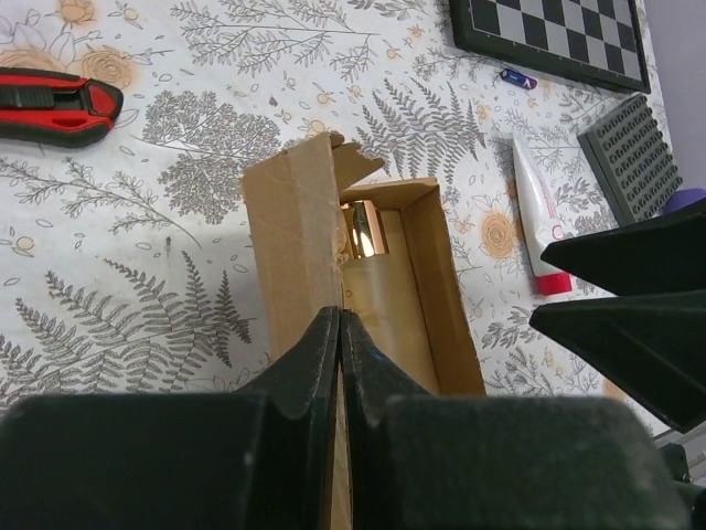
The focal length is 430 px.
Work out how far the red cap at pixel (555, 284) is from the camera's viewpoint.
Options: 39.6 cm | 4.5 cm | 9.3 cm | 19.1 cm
39.6 cm

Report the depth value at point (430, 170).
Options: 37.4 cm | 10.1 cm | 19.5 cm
37.4 cm

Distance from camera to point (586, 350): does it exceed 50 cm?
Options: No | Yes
No

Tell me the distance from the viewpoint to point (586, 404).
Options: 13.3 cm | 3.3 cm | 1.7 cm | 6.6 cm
3.3 cm

